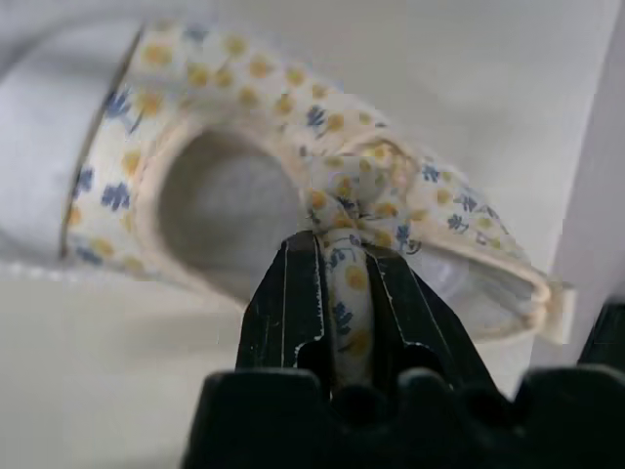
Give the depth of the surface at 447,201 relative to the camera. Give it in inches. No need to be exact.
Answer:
5 in
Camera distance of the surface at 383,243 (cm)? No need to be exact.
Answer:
11 cm
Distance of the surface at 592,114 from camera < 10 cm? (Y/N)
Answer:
N
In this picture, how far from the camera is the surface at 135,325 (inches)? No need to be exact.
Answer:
4 in
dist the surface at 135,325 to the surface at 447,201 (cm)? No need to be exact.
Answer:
10 cm
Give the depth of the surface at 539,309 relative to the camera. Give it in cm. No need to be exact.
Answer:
13 cm
